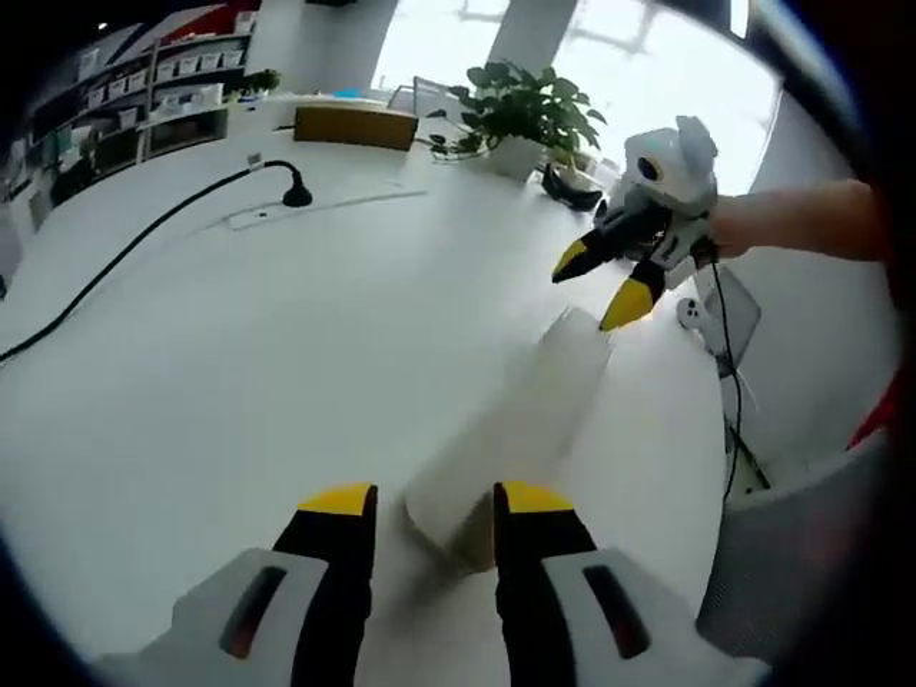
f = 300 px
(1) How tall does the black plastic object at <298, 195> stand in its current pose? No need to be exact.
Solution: About 2 cm
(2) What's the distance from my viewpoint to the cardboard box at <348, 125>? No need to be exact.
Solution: About 55 cm
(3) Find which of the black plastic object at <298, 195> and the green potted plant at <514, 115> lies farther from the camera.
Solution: The green potted plant
